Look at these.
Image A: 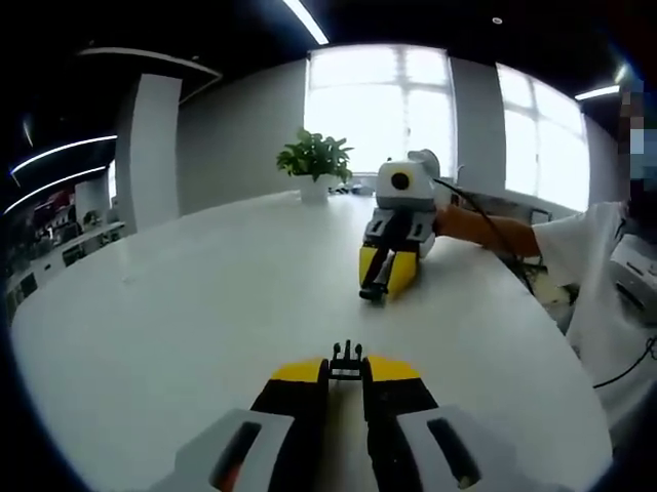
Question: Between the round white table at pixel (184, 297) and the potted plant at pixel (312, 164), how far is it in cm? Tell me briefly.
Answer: Close to 84 cm.

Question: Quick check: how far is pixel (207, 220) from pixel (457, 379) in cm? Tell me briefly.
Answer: Best guess: 77 cm.

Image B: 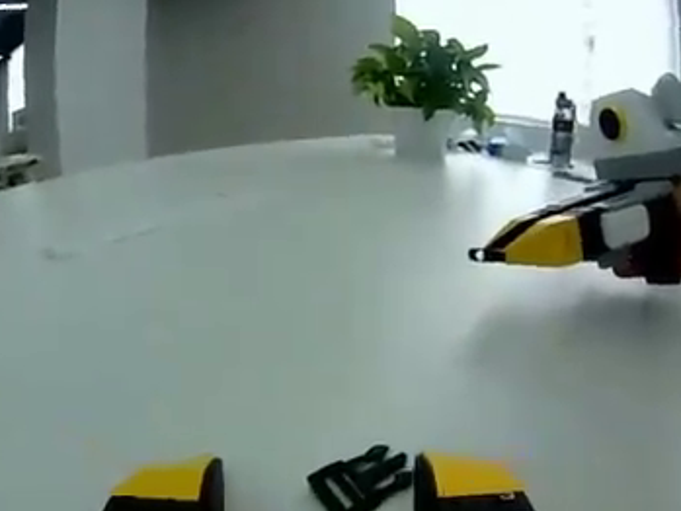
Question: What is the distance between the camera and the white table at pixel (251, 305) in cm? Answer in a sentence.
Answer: It's 23 cm away.

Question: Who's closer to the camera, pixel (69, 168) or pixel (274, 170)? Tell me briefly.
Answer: Looks like pixel (274, 170).

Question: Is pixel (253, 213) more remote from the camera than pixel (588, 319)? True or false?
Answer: True.

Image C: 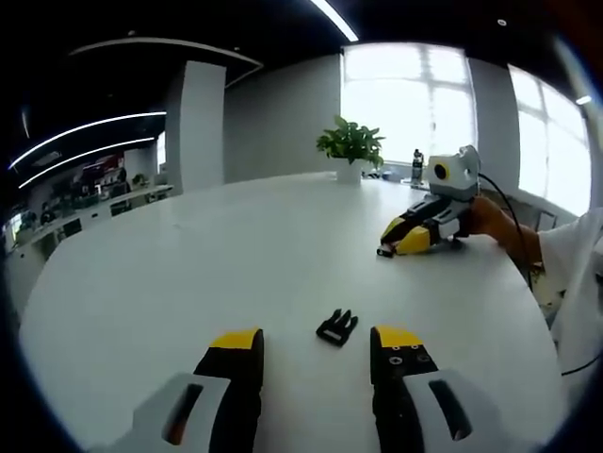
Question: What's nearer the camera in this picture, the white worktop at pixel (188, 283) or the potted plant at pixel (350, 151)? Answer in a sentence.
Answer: The white worktop is closer.

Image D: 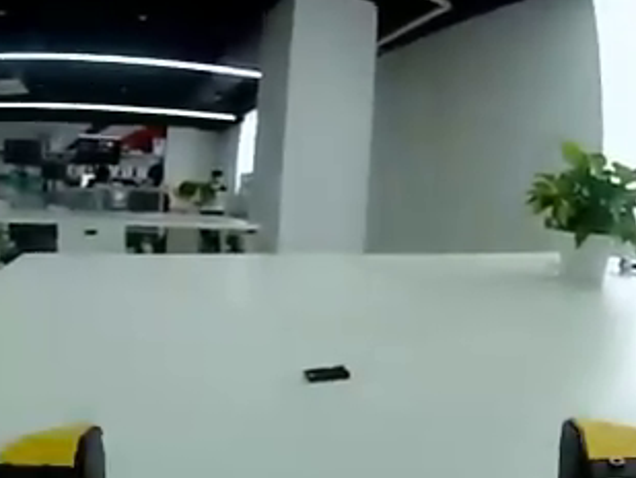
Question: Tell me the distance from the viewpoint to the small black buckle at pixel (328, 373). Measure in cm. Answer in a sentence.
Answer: That's 40 cm.

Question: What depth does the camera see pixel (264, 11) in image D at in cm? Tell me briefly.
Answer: 358 cm from the camera.

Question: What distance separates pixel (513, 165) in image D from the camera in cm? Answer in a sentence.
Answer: Its depth is about 272 cm.

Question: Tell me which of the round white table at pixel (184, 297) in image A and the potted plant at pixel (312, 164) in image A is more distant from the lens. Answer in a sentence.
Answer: It's the potted plant.

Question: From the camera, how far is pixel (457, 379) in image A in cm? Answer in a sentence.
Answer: The depth is 11 cm.

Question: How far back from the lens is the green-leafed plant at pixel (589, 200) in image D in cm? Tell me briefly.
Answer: Depth: 95 cm.

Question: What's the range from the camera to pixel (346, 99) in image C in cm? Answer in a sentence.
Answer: The depth is 211 cm.

